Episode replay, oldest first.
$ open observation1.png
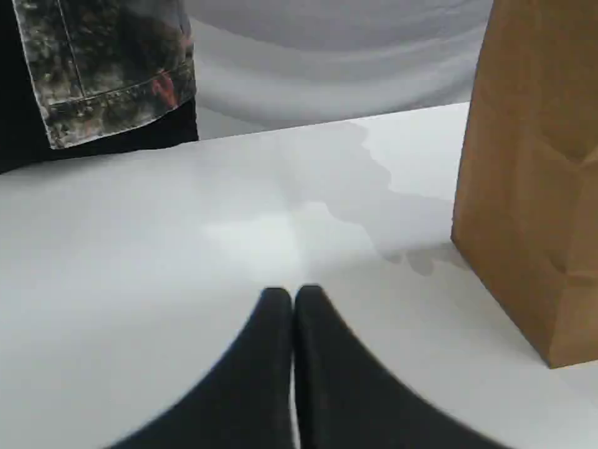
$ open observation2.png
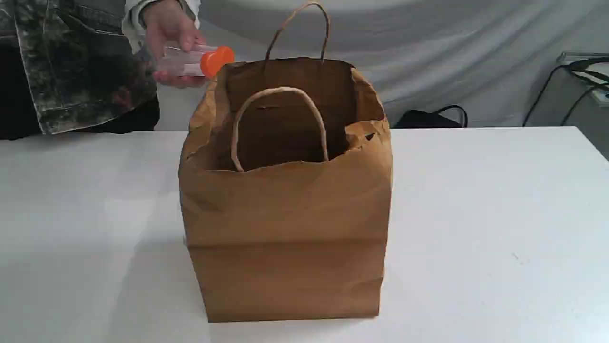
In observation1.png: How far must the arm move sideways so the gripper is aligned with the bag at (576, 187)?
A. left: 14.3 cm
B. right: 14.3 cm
B. right: 14.3 cm

